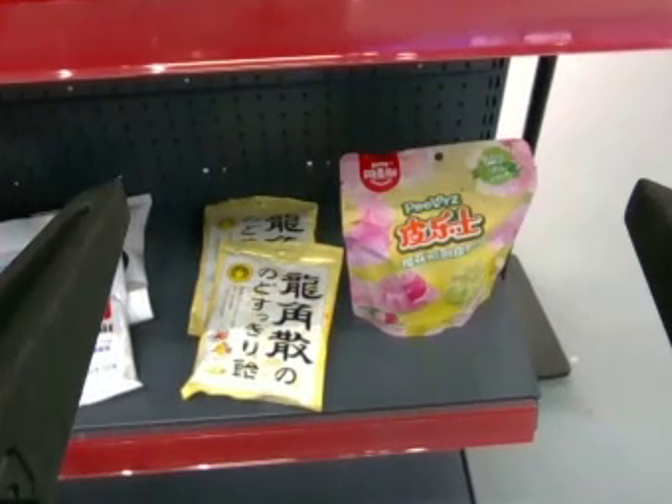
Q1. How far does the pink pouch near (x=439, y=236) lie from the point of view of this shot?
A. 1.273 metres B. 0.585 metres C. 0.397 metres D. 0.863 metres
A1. B

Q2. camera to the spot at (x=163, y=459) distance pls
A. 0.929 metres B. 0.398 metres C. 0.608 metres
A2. C

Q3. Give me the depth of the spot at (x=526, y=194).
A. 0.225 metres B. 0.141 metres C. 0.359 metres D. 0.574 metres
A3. D

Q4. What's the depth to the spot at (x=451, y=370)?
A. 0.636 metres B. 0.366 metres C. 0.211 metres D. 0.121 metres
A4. A

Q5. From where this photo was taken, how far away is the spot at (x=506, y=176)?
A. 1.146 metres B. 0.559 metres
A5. B

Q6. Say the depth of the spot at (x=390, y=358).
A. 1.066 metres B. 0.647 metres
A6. B

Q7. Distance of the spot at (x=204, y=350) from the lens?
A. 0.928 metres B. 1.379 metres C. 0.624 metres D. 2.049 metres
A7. C

